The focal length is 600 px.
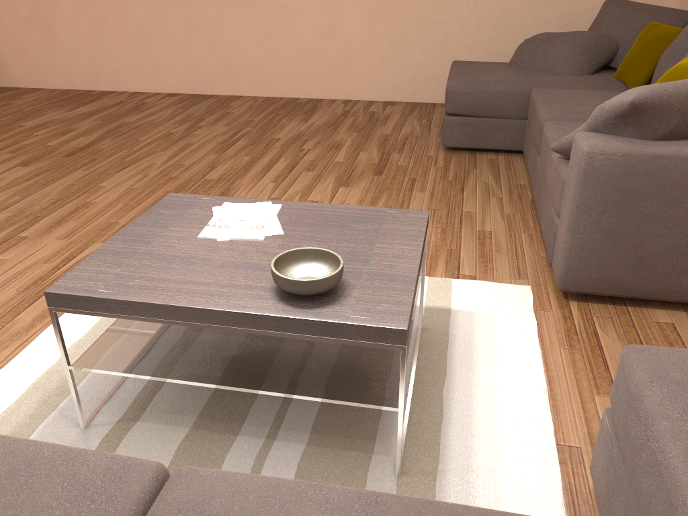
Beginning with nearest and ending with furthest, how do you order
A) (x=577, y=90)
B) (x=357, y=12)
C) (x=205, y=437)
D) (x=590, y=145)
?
1. (x=205, y=437)
2. (x=590, y=145)
3. (x=577, y=90)
4. (x=357, y=12)

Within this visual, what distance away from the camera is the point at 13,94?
710cm

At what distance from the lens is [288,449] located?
6.49 feet

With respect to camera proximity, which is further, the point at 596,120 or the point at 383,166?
the point at 383,166

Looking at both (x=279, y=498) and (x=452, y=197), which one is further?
(x=452, y=197)

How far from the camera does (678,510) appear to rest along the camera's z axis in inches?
45.0

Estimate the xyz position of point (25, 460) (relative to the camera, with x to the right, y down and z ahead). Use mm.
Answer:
(-648, 413, 1213)

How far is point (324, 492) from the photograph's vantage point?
3.73 ft

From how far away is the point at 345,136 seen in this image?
5388 millimetres

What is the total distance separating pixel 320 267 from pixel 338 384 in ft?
1.22

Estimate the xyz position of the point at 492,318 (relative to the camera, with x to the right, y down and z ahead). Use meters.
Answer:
(0.66, 0.27, 2.67)

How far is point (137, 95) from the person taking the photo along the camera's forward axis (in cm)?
702

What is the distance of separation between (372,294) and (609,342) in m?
1.30

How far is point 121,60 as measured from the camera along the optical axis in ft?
23.1

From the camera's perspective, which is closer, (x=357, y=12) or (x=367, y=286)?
(x=367, y=286)

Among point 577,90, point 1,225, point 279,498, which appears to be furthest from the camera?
point 577,90

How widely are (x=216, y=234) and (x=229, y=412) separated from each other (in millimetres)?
642

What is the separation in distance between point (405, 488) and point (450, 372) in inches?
24.1

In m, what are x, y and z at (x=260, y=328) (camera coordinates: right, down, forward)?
(-0.24, 0.20, 1.72)

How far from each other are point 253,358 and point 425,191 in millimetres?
2435

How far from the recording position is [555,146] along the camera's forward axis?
9.58 ft

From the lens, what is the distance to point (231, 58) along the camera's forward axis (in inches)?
267

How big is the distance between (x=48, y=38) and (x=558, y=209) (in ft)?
21.8
